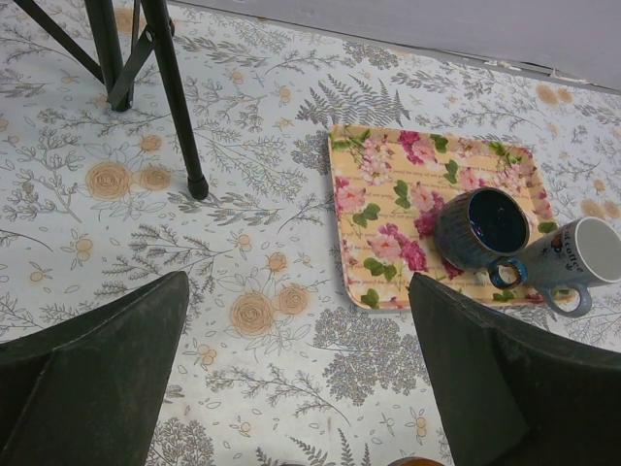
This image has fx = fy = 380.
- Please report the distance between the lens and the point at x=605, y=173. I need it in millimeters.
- approximately 566 millimeters
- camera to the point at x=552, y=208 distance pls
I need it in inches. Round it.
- approximately 20 inches
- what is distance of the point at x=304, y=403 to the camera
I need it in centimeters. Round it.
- approximately 33 centimeters
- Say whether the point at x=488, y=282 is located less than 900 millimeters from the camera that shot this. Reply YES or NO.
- YES
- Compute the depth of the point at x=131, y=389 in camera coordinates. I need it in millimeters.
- approximately 100 millimeters
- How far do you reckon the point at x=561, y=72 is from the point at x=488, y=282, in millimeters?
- approximately 471 millimeters
